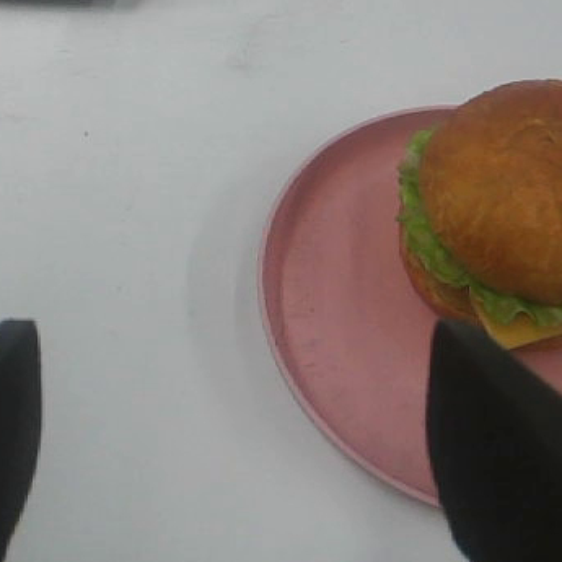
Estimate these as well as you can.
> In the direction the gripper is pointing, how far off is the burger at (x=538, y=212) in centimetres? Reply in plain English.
About 17.3 cm.
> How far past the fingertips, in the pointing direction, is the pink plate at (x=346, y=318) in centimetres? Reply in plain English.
It's 22.3 cm.
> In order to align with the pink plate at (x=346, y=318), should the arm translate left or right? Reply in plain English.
right
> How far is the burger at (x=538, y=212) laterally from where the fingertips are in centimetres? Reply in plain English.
Around 11.5 cm to the right.
